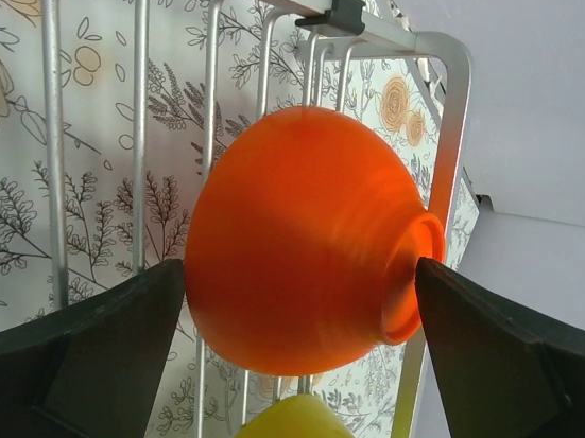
[request] Would the red-orange bowl near (302, 241) be farther from the viewpoint than the lime green bowl near (296, 432)?
[reply] no
[request] How much deeper does the point at (112, 59) sit in the image than the point at (298, 185)?
[reply] ~1.0 inches
[request] Which would the camera see as farther away: the point at (508, 434) or the point at (259, 305)?
[reply] the point at (259, 305)
[request] i need the depth for the point at (148, 316)
[reply] ~4.6 inches
[request] Determine the distance from the point at (259, 305) to the red-orange bowl near (302, 241).
[reply] ~0.9 inches
[request] Compute the norm of the vector from the point at (508, 434) to the lime green bowl near (296, 432).
[reply] ~4.8 inches
